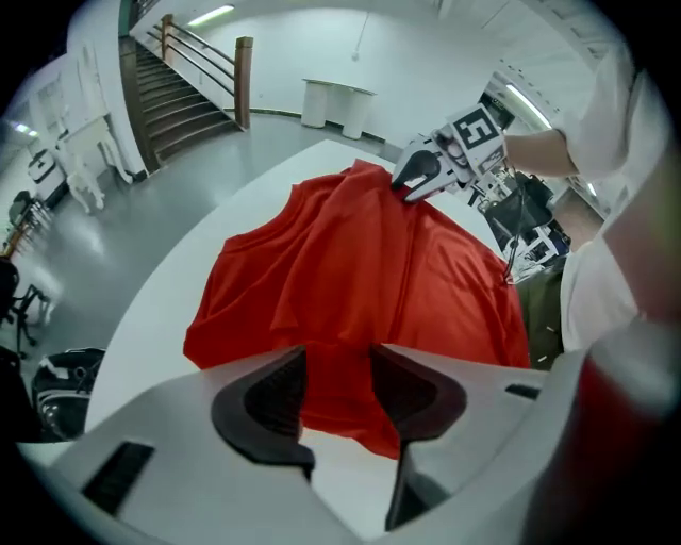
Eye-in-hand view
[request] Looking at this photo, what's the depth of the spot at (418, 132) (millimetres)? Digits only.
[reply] 1954
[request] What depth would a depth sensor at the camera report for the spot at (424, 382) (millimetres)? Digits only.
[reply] 53
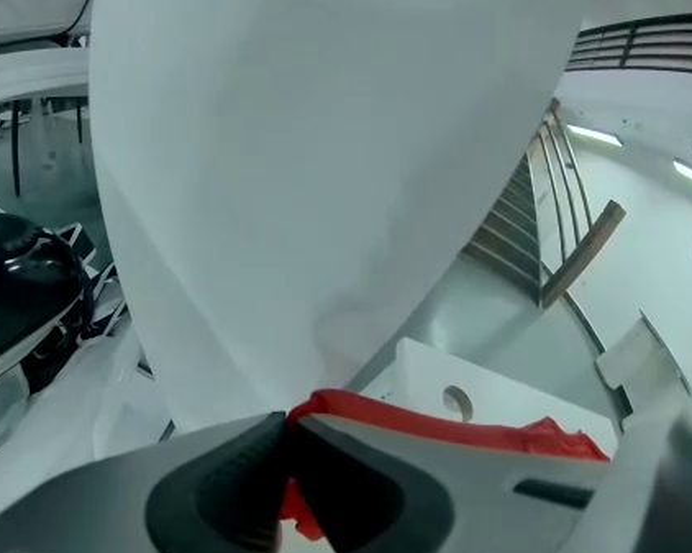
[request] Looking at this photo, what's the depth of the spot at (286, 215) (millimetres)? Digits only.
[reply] 106
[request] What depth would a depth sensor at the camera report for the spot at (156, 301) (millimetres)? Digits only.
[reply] 153
